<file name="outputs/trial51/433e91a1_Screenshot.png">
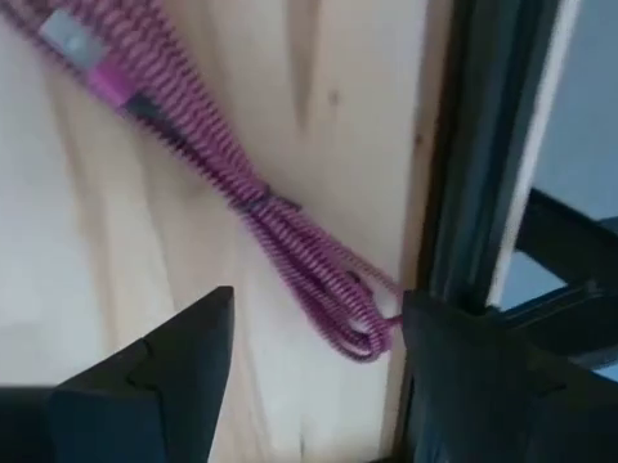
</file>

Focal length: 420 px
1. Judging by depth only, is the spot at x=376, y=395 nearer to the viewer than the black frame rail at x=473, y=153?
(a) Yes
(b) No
b
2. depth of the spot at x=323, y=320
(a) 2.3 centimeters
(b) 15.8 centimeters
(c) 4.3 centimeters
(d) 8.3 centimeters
b
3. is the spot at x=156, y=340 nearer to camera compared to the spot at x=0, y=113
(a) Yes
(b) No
a
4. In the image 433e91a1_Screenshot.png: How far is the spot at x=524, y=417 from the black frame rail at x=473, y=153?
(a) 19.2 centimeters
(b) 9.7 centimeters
b
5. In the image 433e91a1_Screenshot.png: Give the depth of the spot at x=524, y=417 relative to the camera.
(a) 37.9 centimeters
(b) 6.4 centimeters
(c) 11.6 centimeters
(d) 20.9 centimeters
b
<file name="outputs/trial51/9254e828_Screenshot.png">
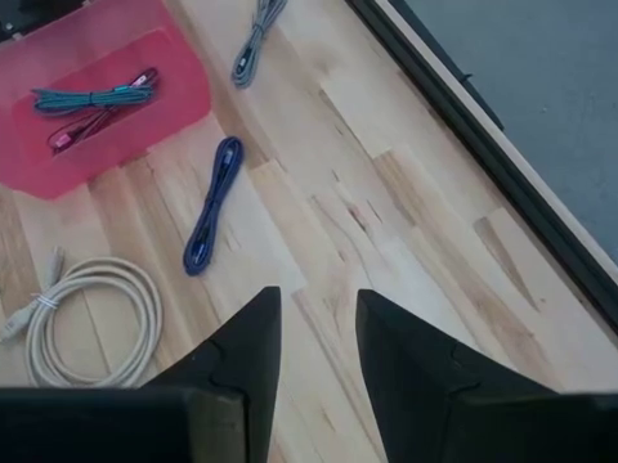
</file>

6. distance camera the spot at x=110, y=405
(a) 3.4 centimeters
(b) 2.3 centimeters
a
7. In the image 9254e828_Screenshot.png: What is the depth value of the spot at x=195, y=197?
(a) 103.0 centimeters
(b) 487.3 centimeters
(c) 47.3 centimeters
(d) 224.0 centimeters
c
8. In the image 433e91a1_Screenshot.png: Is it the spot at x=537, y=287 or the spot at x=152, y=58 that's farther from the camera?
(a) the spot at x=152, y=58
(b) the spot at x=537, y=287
b
